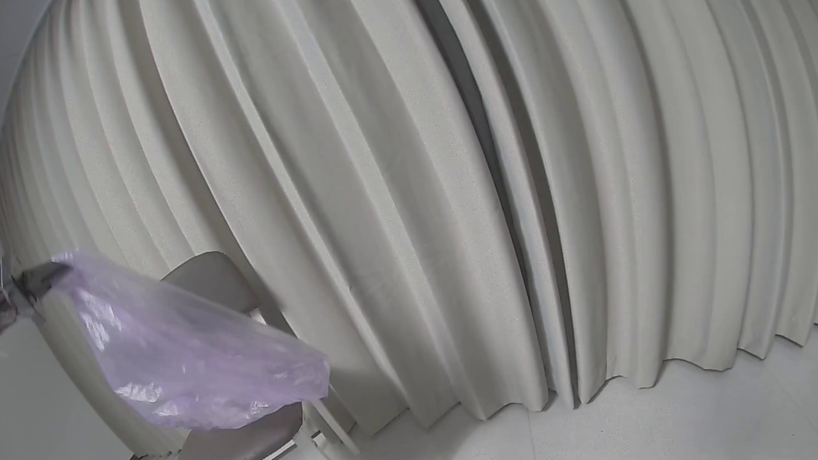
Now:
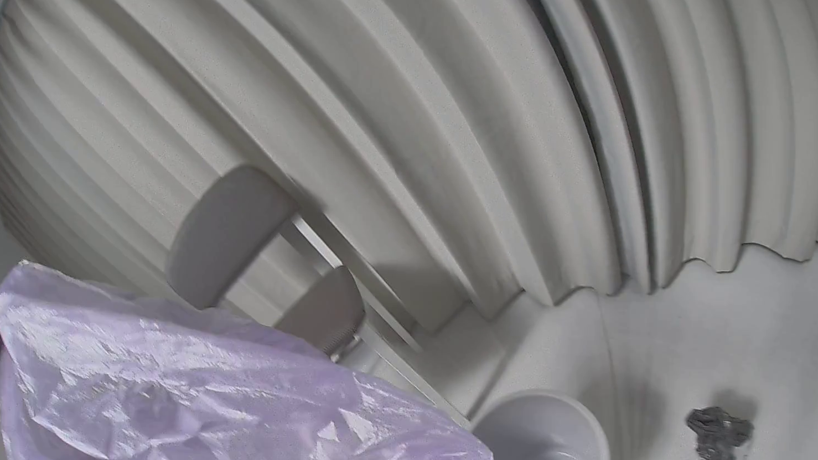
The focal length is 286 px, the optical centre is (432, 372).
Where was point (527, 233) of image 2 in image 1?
[462, 354]
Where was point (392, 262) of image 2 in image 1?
[338, 366]
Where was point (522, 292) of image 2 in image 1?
[458, 405]
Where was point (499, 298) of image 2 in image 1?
[436, 409]
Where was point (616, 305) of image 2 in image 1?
[543, 420]
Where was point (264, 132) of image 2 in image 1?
[240, 225]
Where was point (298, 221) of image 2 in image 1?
[256, 315]
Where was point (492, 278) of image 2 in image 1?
[430, 390]
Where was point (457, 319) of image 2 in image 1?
[396, 425]
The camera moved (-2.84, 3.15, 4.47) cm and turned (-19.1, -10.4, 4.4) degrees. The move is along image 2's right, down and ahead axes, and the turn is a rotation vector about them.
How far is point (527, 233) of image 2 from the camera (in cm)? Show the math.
Same point in image 1: (462, 354)
Lens distortion: too large to triangulate
Depth by eye ~ 62.2 cm
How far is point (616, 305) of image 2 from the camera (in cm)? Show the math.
Same point in image 1: (543, 420)
Lens distortion: too large to triangulate
Depth by eye ~ 68.6 cm
